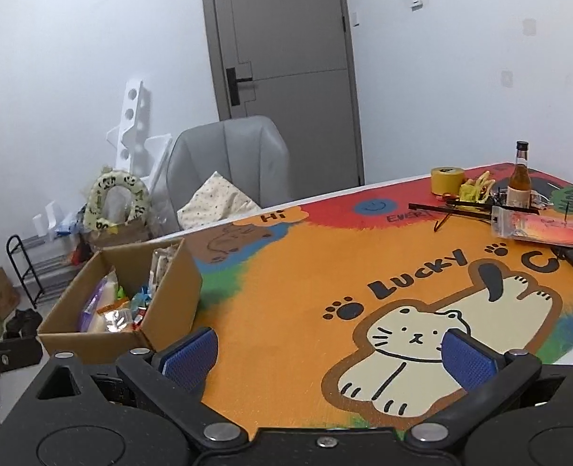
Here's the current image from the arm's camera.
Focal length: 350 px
Q: How far apart are the box at column 165, row 297 and point column 482, row 420 in real space, point to point?
(a) 97.8 cm
(b) 61.0 cm
(c) 38.0 cm
(d) 157.0 cm
A: (c) 38.0 cm
Q: Along the viewing direction, how far away is point column 240, row 252?
(a) 37.4 cm
(b) 21.7 cm
(c) 64.5 cm
A: (c) 64.5 cm
Q: Distance of point column 240, row 252 relative to point column 329, row 359?
(a) 31.7 cm
(b) 14.5 cm
(c) 6.6 cm
A: (a) 31.7 cm
Q: Is point column 305, row 46 nearer the camera than the box at column 165, row 297, or is it the reverse?
(a) the box at column 165, row 297
(b) point column 305, row 46
A: (a) the box at column 165, row 297
